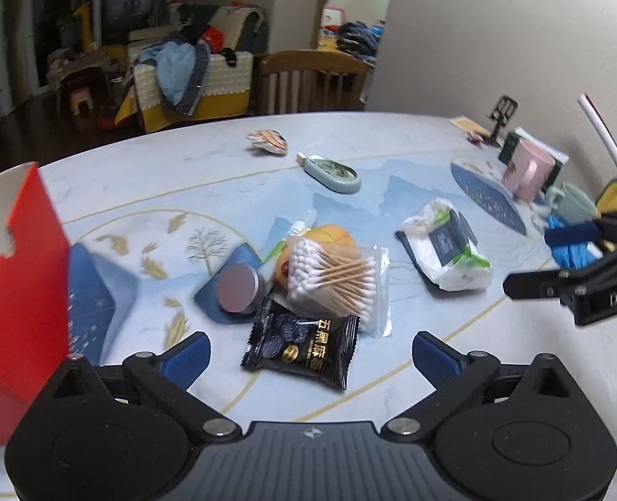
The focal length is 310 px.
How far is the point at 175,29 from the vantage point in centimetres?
241.8

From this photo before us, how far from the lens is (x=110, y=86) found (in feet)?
7.089

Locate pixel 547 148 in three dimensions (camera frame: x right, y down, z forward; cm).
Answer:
(53.5, -23.6, 52.8)

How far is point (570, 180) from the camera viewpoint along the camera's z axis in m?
0.572

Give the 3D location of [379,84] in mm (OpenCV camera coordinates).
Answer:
(268, -639, 1068)

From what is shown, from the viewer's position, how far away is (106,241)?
285 mm

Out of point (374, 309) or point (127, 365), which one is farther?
point (374, 309)

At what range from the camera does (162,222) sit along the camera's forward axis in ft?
1.032

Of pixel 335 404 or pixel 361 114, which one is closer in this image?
pixel 335 404

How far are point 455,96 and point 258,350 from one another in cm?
93.7

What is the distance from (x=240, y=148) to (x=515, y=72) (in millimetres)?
747

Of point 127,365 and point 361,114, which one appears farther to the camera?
point 361,114

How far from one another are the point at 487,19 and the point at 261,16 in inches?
56.79

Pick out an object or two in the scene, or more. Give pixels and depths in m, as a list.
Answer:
- round grey tin (237, 288): 0.243 m
- black snack packet (302, 347): 0.212 m

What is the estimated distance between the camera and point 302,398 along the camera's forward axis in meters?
0.210

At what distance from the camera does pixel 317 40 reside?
71.09 inches

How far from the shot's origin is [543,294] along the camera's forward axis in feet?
0.487

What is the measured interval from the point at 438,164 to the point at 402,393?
1.355 feet
